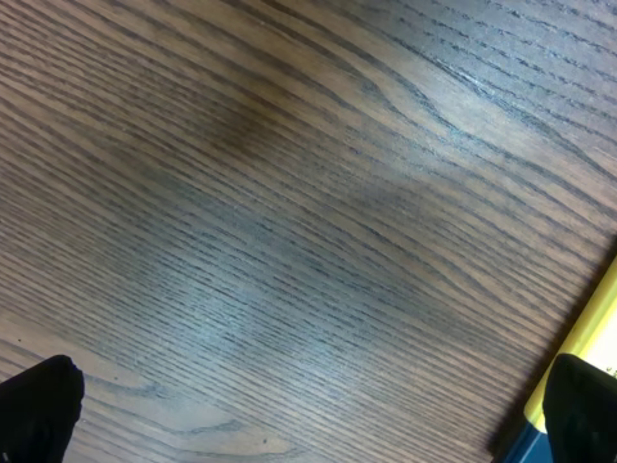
Along the viewing direction, how far away is the surface at [480, 234] (cm)?
14.6
Estimate the true distance between the surface at [39, 217] and the surface at [361, 82]. [cm]
13.0
What distance is there between the surface at [391, 89] and the surface at [480, 234] (cm)?
5.9
For this photo, is the surface at [39, 217] or the surface at [361, 82] closer to the camera?
surface at [361, 82]
Estimate the extra distance from the camera to the surface at [295, 278] compared with the surface at [391, 89]. [cm]
2.6
For this image, determine the depth of the surface at [52, 40]. [cm]
13.5
